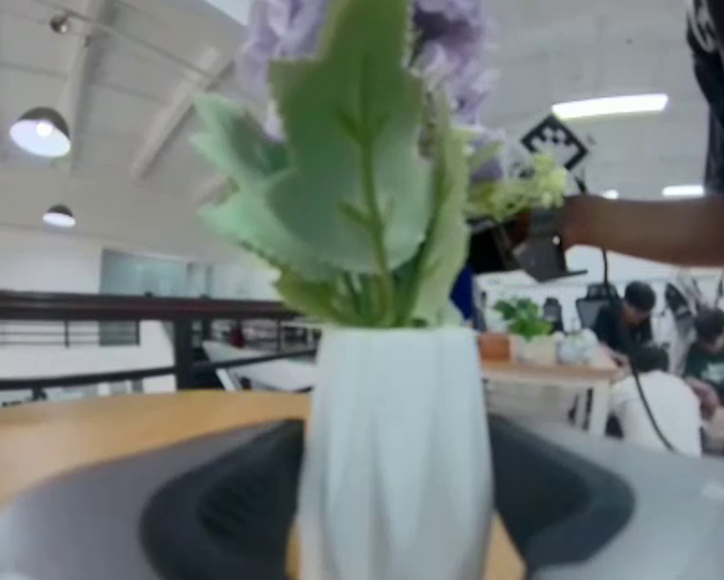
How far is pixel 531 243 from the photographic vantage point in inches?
8.83

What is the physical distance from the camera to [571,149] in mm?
189

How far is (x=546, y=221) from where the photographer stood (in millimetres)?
200

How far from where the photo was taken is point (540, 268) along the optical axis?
229 millimetres
